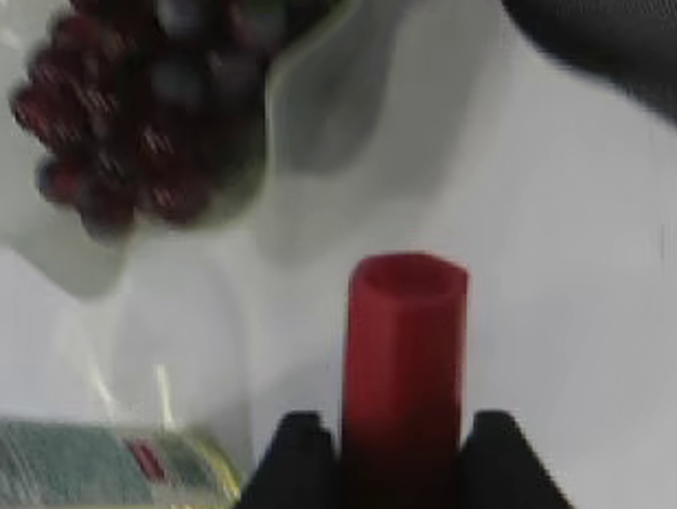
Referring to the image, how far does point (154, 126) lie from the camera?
1.058 ft

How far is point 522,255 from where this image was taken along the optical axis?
12.52 inches

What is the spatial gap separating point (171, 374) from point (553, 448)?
0.171 meters

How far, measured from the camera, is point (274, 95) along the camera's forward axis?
1.043 feet

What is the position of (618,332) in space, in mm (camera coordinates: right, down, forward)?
(77, 21, 292)

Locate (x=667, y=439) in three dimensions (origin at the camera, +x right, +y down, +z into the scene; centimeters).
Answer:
(8.6, 4.8, 27.9)

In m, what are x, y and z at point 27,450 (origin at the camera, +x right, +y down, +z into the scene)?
(-0.091, 0.058, 0.326)

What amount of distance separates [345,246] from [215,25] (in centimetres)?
9.0

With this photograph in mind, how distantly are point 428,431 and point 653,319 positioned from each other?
19.7 cm

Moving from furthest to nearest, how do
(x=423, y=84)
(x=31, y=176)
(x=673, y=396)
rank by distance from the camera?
(x=31, y=176) → (x=423, y=84) → (x=673, y=396)

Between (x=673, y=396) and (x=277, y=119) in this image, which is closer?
(x=673, y=396)

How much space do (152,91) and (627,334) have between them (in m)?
0.158

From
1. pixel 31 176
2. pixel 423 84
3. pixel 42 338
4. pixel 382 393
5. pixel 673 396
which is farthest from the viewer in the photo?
pixel 42 338

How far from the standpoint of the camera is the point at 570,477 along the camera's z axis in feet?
0.972

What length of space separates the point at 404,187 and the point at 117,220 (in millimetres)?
98

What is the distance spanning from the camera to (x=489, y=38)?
33.8cm

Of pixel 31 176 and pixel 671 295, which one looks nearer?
pixel 671 295

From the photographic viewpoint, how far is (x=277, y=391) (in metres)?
0.378

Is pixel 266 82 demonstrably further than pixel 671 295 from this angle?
Yes

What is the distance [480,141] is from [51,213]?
17.2 centimetres

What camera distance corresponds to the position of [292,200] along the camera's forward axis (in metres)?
0.388

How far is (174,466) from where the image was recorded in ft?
1.193

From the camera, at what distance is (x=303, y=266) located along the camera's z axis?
1.246ft
